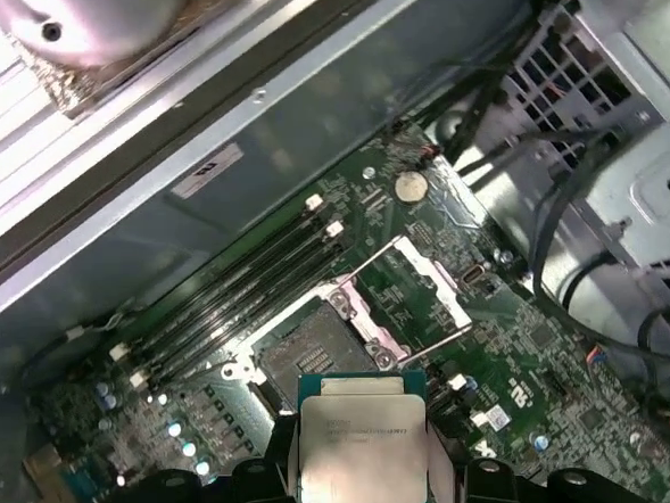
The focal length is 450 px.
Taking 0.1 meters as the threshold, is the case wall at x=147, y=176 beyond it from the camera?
yes

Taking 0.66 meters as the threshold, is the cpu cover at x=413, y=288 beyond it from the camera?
no

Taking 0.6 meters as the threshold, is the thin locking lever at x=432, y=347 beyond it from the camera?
no

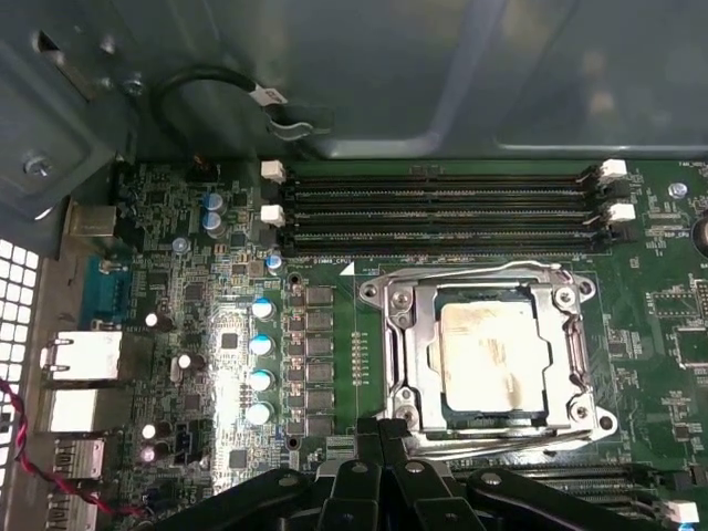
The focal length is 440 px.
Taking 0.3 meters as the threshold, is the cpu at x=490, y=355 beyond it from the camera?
no

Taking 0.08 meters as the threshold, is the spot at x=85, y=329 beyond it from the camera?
yes

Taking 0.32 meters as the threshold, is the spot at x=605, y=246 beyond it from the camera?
no

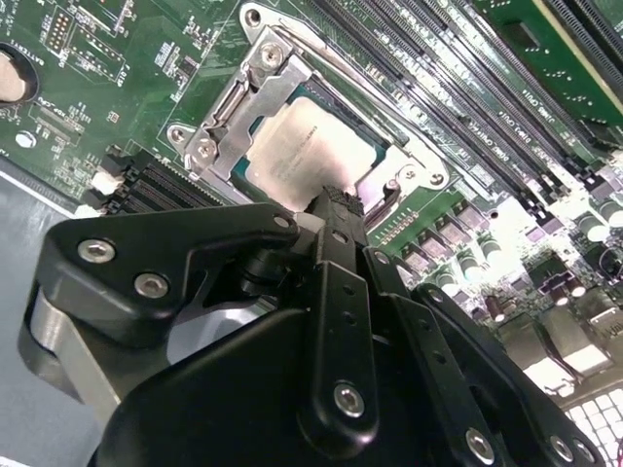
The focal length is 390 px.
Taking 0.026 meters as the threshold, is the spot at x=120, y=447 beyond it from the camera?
yes

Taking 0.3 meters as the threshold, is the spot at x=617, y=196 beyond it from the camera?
no

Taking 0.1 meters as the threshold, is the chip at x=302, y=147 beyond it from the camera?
yes

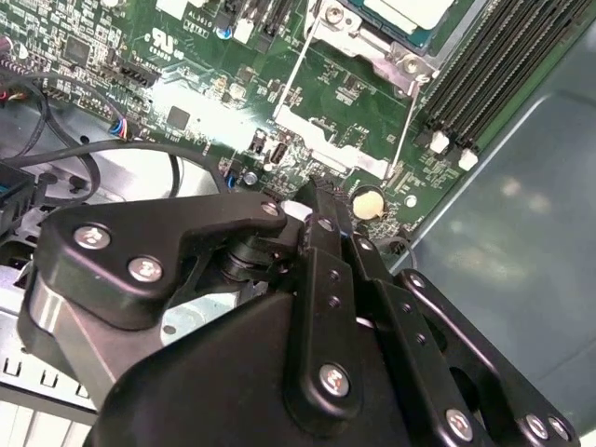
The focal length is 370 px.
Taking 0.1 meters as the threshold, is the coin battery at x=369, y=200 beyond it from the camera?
yes

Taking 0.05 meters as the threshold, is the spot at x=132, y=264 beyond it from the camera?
yes

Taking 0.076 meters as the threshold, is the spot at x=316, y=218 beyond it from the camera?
yes

